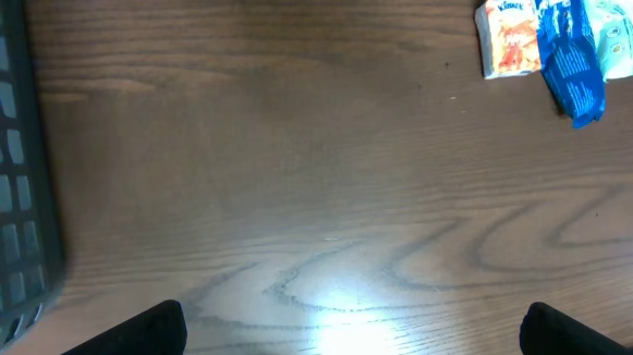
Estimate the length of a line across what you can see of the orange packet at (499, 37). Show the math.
True size ≈ 5.6 cm
Endpoints: (480, 40), (536, 33)
Size in the image = √((536 − 480)² + (40 − 33)²) = 56 px
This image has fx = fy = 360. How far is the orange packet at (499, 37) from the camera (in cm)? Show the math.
Distance from the camera = focal length × true size ÷ size in the image = 360 × 5.6 ÷ 56 = 36.0 cm
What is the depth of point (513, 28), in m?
0.35
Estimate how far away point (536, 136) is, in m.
0.39
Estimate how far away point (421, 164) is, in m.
0.37
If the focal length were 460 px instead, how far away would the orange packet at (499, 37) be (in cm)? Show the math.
Distance from the camera = focal length × true size ÷ size in the image = 460 × 5.6 ÷ 56 = 46.0 cm
